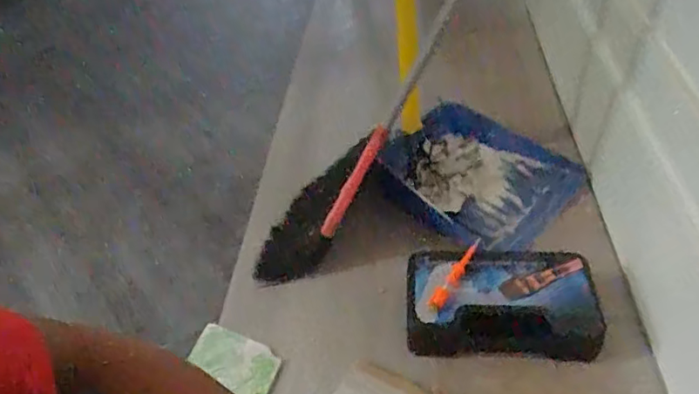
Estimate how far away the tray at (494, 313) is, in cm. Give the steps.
Edges: (406, 306), (601, 309)
Actual span ≈ 26.5 cm
Span in the image = √((601 − 406)² + (309 − 306)²) = 195 px
Focal length ≈ 570 px
Distance from the camera = focal length × actual span ÷ span in the image = 570 × 26.5 ÷ 195 = 77.5 cm
